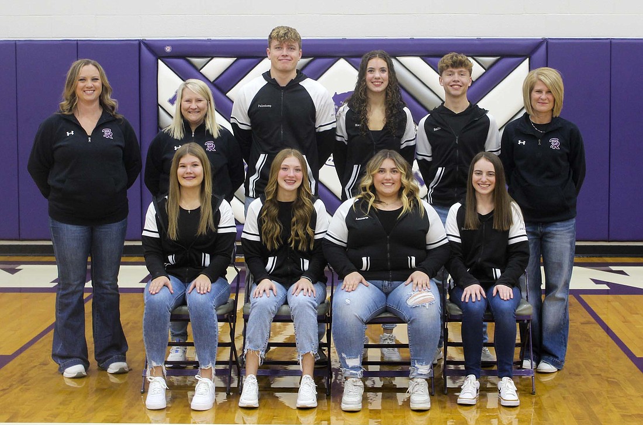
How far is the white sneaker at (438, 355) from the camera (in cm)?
386.3
